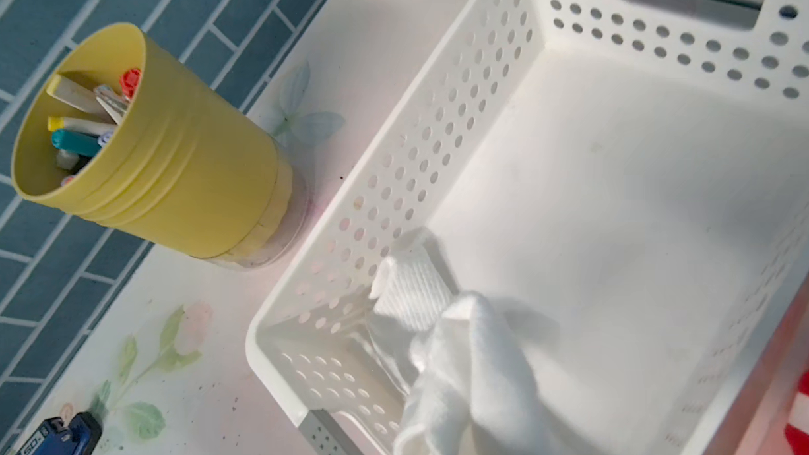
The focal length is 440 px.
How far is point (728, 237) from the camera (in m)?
0.26
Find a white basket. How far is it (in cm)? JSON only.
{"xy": [625, 154], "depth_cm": 29.7}
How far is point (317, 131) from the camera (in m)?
0.42
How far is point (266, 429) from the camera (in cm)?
33.3
